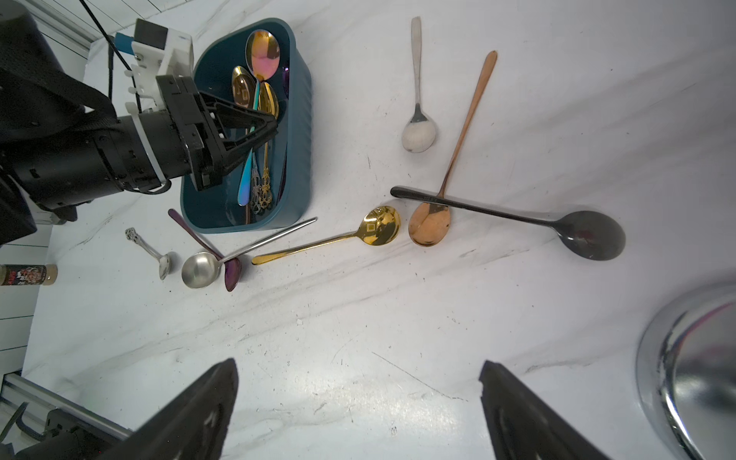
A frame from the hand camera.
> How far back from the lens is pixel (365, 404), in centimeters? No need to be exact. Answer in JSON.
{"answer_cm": 28}
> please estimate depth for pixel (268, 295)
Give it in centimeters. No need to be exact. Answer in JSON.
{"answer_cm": 34}
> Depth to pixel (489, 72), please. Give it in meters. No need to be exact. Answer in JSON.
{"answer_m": 0.28}
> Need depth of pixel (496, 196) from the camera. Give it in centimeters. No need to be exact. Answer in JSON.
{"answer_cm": 26}
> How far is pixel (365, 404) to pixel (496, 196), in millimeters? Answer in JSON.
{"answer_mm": 244}
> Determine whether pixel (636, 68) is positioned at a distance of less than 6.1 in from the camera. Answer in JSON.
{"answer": false}
